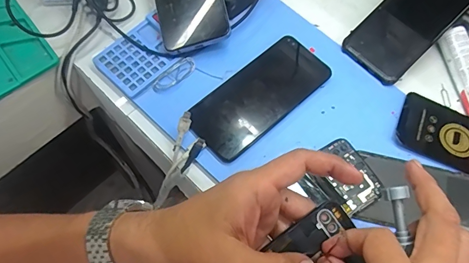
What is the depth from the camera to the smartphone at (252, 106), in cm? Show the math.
Edge pixels: (205, 140), (310, 51)
Physical size across the line of sight ≈ 15.0 cm
Size in pixels = √((310 - 205)² + (140 - 51)²) = 138 px
Focal length ≈ 370 px
Depth = focal length · physical size / size in pixels = 370 · 15.0 / 138 = 40.2 cm
